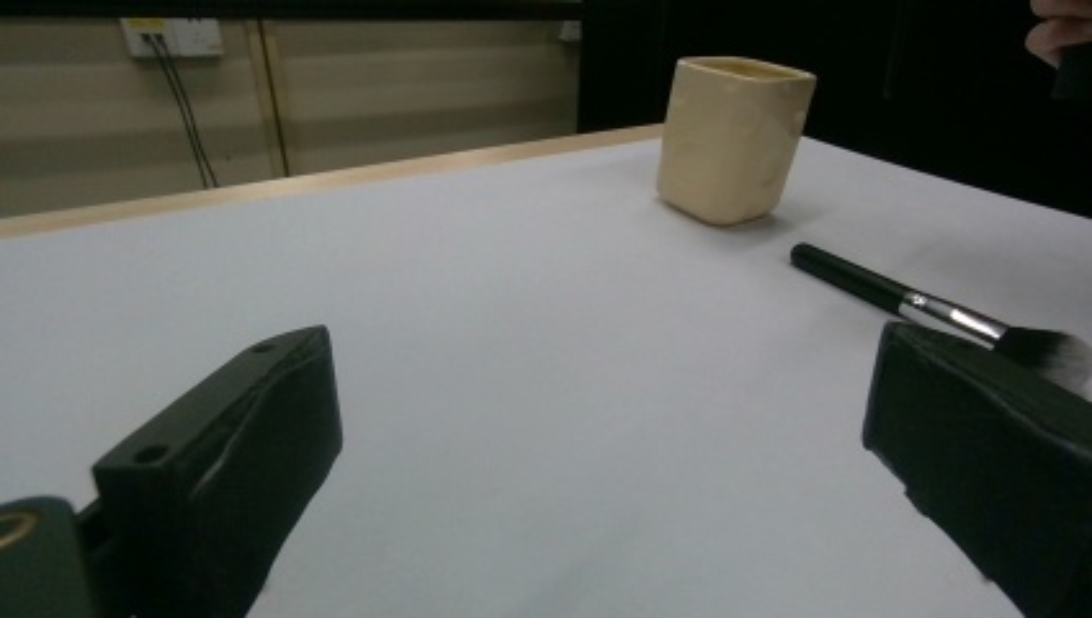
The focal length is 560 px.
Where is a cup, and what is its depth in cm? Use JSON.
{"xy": [740, 96], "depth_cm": 36.9}
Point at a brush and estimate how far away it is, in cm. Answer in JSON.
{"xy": [1052, 354], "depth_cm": 27.7}
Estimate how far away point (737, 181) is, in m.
0.400
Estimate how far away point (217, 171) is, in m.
1.322
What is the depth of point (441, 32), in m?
1.483
